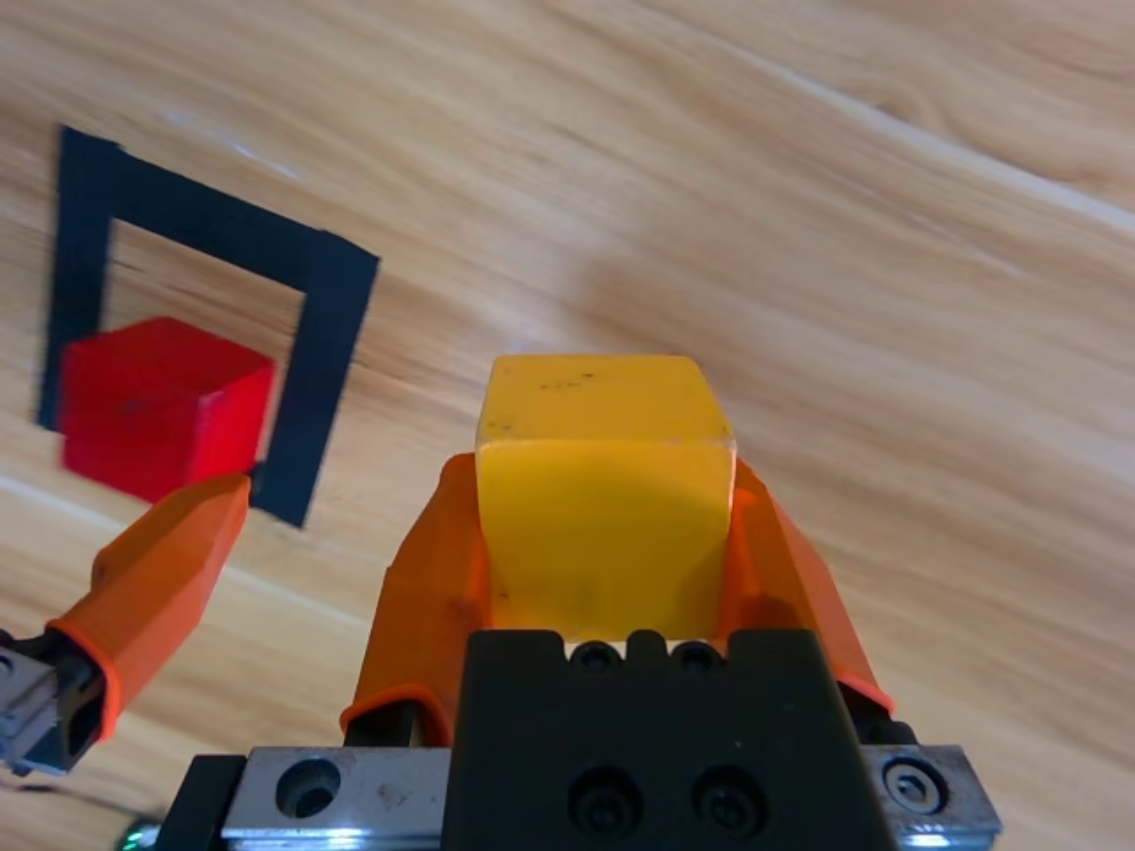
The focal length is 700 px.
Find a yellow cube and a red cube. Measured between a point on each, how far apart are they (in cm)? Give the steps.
Yellow cube: pixel (605, 451), depth ≈ 11.2 cm
Red cube: pixel (164, 398), depth ≈ 18.8 cm
Gap in the image plane ≈ 11.7 cm
Depth gap = 18.8 − 11.2 = 7.6 cm
Straight-line distance = √(gap in the image plane² + depth gap²) = √(11.7² + 7.6²) = 14.0 cm
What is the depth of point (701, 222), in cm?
19.4
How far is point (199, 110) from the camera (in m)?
0.198
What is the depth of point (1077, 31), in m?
0.167
